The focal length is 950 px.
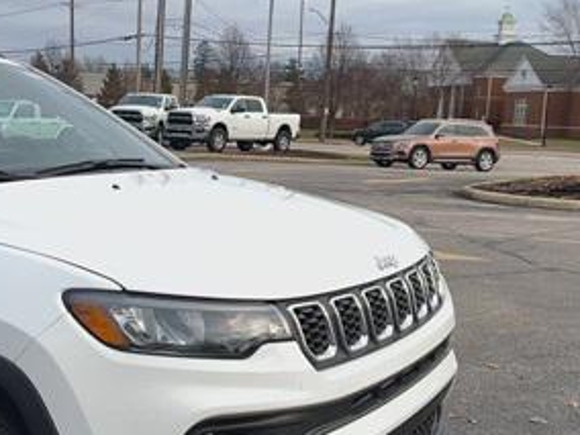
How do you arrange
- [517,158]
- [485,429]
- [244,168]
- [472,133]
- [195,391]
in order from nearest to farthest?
[195,391] < [485,429] < [244,168] < [472,133] < [517,158]

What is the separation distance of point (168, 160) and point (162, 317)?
5.90ft

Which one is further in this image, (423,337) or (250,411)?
(423,337)

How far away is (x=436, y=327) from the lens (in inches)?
124

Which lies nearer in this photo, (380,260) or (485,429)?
(380,260)

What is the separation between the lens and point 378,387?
2.70 m

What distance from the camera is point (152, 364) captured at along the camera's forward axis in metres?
2.27

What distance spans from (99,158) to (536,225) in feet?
37.2

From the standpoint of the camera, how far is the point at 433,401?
3092 mm

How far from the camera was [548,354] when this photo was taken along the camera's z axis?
6290 millimetres

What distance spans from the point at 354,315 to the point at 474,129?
3269cm

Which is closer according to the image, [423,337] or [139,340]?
[139,340]

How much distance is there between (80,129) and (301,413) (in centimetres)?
194

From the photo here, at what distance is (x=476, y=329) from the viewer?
6.88m

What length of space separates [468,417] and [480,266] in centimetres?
501

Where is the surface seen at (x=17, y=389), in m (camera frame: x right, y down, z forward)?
(-0.68, 0.43, 2.32)

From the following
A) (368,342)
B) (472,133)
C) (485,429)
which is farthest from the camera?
(472,133)

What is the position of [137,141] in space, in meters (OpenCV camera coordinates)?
(-0.67, -0.33, 4.15)

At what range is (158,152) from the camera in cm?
413

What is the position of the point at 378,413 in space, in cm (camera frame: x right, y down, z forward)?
(25, 55, 269)

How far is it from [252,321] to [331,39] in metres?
53.0

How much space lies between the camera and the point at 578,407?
17.1 ft

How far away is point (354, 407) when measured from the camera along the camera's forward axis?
260 cm
